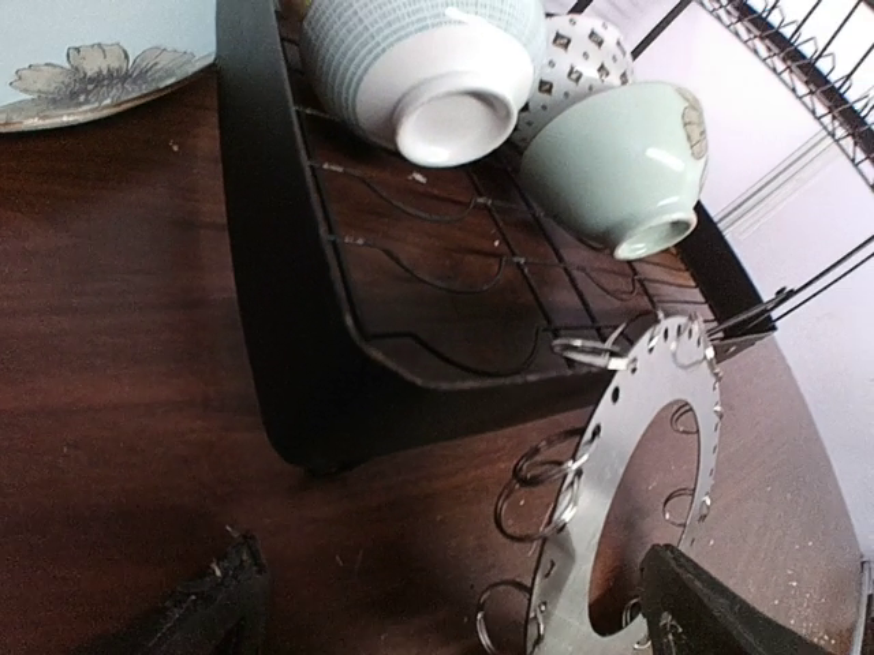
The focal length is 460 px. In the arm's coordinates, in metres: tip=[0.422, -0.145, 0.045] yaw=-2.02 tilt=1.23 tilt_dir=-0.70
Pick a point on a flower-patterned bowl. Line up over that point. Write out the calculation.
Flower-patterned bowl: pixel (129, 64)
Spot straight below the gripper: (381, 593)
Error right in the image ≈ -0.160 m
Error up in the image ≈ 0.156 m
Image right, in the arm's axes = (cos(yaw), sin(yaw)) = (cos(-2.02), sin(-2.02)) = (-0.434, -0.901)
Image up, in the arm's axes = (-sin(yaw), cos(yaw)) = (0.901, -0.434)
Move = error right * image right + error up * image up = -0.160 * (-0.434, -0.901) + 0.156 * (0.901, -0.434) = (0.210, 0.076) m
Target = tip + move = (0.422, -0.145) + (0.210, 0.076) = (0.632, -0.069) m
Length of the move = sqrt(0.210^2 + 0.076^2) = 0.223 m
Lined up before the move (within 0.02 m)? 0.223 >= 0.02, so no
